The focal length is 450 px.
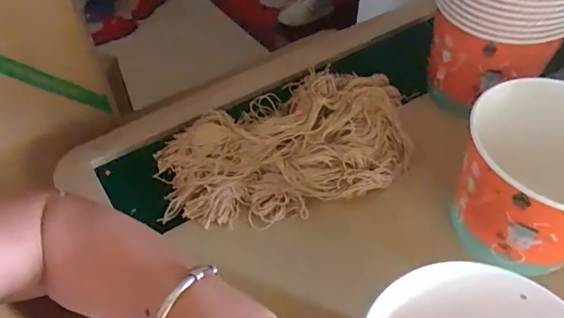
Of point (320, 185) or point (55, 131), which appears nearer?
point (320, 185)

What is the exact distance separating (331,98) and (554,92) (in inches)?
9.27

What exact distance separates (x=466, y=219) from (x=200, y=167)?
29.7 centimetres

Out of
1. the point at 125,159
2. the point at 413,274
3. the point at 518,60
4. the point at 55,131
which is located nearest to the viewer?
the point at 413,274

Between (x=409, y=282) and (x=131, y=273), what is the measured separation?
193mm

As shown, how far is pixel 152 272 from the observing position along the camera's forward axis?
0.997ft

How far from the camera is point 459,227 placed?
483 mm

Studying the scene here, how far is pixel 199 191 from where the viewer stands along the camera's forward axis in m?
0.513

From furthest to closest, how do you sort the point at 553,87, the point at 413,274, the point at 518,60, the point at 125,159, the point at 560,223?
the point at 125,159, the point at 518,60, the point at 553,87, the point at 560,223, the point at 413,274

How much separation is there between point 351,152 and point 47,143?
45.5 cm

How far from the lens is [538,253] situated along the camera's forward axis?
420mm

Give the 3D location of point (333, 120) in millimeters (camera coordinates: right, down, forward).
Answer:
(62, -46, 551)

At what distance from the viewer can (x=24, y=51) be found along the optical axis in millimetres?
546

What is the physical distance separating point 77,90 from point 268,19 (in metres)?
1.663

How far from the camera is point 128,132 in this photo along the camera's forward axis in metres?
0.598

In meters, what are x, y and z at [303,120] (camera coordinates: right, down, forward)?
(0.026, -0.045, 0.538)

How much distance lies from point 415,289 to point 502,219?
134 mm

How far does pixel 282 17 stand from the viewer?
2111mm

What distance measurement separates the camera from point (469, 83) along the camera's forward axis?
55.2 cm

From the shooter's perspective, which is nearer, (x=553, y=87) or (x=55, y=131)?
(x=553, y=87)

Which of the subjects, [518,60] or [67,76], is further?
[67,76]

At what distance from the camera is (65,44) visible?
1.832 ft

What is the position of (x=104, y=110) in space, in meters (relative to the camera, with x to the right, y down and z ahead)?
(-0.259, -0.071, 0.661)
